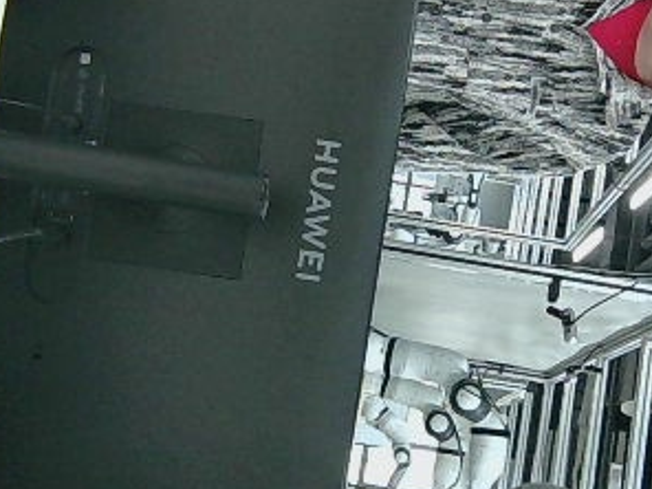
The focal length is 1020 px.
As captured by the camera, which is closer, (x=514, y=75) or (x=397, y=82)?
(x=397, y=82)

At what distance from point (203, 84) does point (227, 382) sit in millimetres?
224

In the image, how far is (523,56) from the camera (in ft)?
4.780

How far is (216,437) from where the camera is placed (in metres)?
0.780

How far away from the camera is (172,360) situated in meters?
0.787

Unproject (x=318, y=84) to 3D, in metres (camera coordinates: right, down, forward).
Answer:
(-0.005, -0.119, 0.778)

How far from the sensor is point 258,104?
784 millimetres

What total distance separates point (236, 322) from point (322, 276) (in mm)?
73

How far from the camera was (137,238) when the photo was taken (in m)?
0.794

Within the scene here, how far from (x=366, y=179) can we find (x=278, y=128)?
0.249ft

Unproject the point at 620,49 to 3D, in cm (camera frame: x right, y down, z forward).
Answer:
(41.7, -27.9, 142.8)

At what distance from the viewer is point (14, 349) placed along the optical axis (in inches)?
32.07

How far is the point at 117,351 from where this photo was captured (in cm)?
79.6

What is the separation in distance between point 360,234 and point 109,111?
21.3 cm

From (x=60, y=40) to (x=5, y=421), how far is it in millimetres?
294

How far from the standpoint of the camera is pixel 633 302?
2411mm

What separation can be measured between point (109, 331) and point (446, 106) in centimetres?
82.4

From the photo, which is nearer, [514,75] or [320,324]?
[320,324]

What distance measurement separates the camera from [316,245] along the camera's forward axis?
2.527ft

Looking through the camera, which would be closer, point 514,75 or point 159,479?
point 159,479

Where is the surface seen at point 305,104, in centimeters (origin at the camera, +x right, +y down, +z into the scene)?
(-1.5, -10.4, 77.8)
